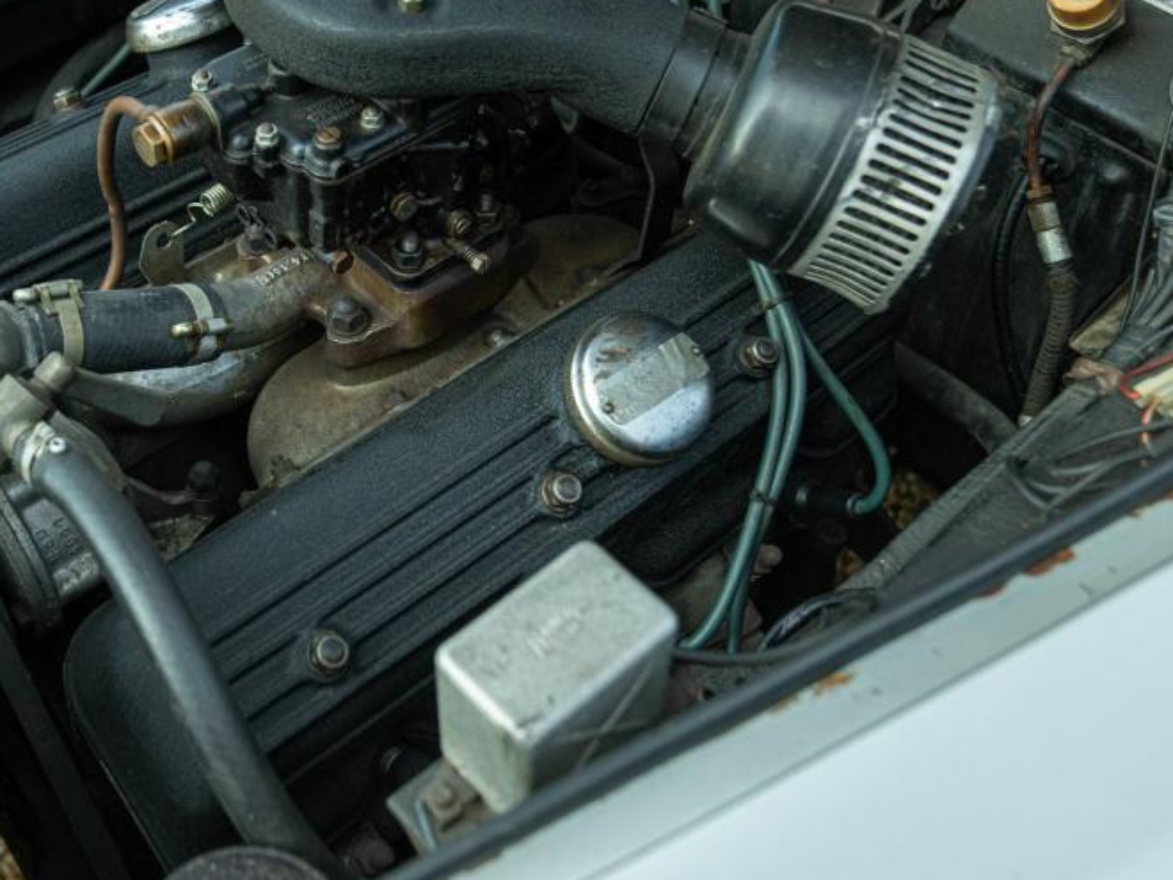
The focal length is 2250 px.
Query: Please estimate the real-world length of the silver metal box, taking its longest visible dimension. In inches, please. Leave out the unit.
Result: 3.4
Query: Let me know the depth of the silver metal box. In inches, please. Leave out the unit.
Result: 28.9
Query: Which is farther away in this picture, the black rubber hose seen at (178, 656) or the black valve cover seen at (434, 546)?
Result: black valve cover
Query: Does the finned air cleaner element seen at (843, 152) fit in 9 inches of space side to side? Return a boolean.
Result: True
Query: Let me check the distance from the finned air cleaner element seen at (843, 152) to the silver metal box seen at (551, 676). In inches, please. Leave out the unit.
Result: 10.9
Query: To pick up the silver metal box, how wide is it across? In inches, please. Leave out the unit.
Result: 2.4
